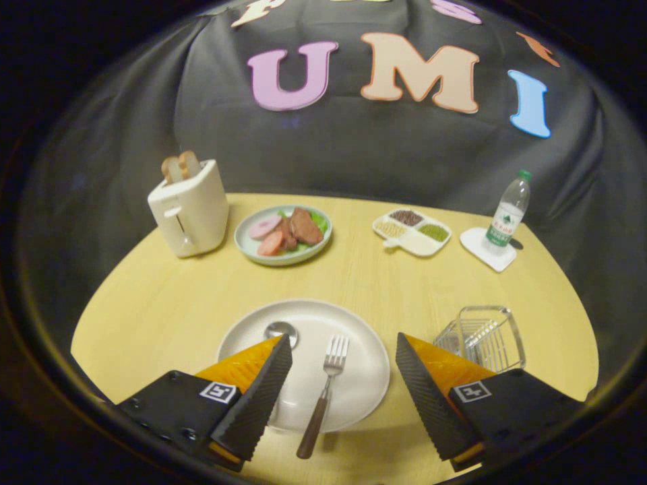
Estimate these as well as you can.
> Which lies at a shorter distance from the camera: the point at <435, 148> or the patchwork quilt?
not in this picture
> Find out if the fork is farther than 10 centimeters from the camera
yes
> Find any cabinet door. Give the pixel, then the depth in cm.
not visible
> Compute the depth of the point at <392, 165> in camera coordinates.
63 centimeters
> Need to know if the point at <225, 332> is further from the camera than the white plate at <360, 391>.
yes
